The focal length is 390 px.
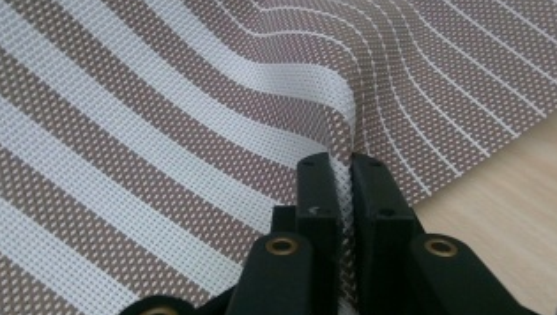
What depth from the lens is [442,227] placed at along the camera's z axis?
126 mm

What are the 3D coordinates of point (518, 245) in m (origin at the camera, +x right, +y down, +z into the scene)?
(0.079, 0.029, 0.121)

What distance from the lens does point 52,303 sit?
3.93 inches

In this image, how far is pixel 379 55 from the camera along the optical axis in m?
0.134

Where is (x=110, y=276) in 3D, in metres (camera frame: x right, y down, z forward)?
(-0.044, 0.032, 0.105)

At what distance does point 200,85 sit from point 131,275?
7.7cm

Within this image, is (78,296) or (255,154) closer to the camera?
(78,296)

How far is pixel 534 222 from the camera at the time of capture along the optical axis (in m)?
0.125

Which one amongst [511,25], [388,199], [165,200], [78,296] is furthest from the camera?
[511,25]

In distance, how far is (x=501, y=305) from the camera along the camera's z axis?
51 millimetres

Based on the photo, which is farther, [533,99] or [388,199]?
[533,99]

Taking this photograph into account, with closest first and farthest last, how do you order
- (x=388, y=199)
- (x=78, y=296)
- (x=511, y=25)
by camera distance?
(x=388, y=199)
(x=78, y=296)
(x=511, y=25)

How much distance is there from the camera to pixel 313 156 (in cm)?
10.2

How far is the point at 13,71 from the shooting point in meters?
0.127

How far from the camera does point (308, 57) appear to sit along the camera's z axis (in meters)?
0.124

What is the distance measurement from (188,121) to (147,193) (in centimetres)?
3.4

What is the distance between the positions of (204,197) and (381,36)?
0.086 meters

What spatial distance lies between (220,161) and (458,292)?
9.8 cm

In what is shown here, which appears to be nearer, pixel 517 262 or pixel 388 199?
pixel 388 199

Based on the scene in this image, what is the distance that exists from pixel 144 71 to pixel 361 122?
8.2 cm

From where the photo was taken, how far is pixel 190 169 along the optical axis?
135 mm

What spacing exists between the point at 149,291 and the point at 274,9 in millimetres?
114

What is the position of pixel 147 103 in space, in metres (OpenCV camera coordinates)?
(-0.048, -0.020, 0.144)
